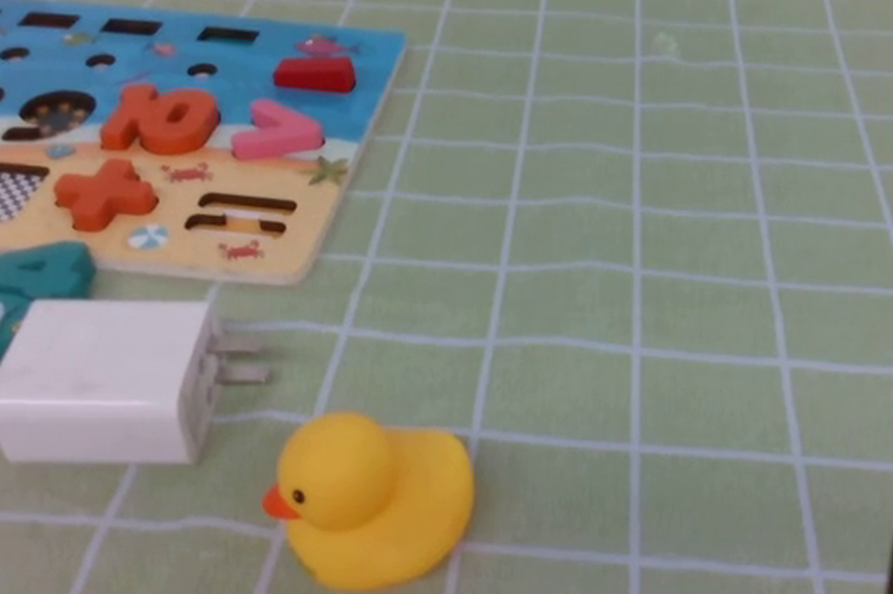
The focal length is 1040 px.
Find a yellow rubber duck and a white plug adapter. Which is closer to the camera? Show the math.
Yellow rubber duck: at (367, 501), depth ≈ 26.5 cm
White plug adapter: at (106, 380), depth ≈ 30.0 cm
Comparison: 26.5 < 30.0
Answer: yellow rubber duck
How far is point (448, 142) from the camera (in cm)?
44.3
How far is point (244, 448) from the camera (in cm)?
31.7
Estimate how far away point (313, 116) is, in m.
0.443
